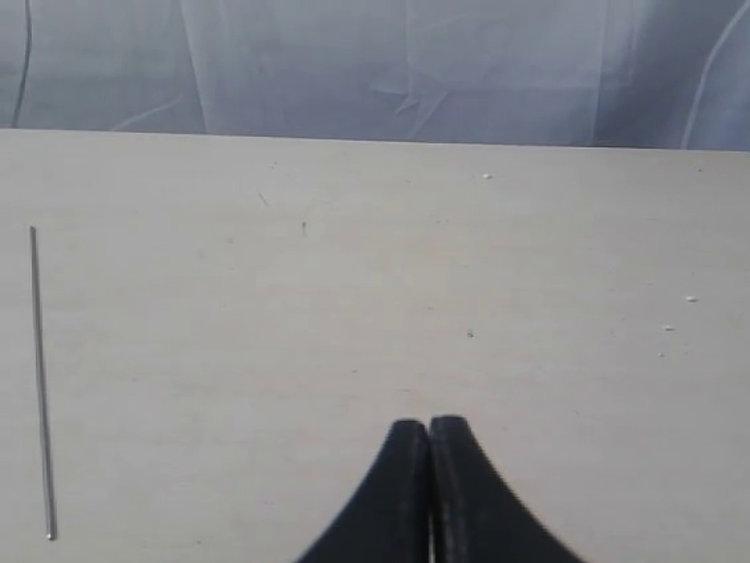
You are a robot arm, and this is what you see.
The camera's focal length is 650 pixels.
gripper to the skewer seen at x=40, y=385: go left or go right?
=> left
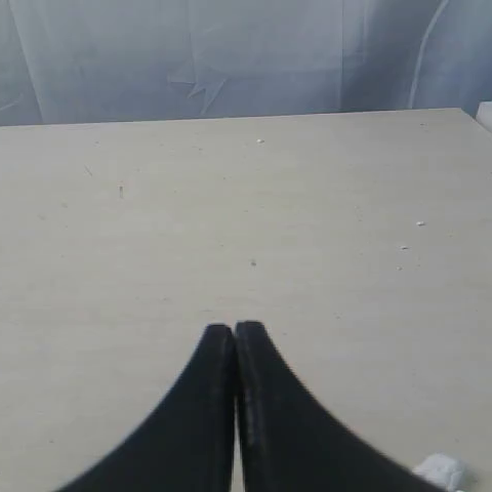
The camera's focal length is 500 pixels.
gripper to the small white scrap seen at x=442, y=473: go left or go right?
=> right
